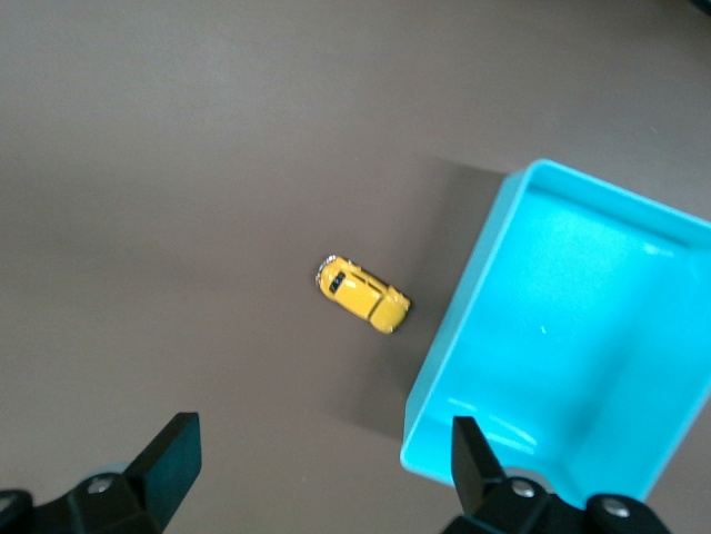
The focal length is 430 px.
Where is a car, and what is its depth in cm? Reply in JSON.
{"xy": [363, 296], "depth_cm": 45.9}
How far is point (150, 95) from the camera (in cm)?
46.6
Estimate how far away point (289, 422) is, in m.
0.53
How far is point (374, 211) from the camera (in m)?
0.48
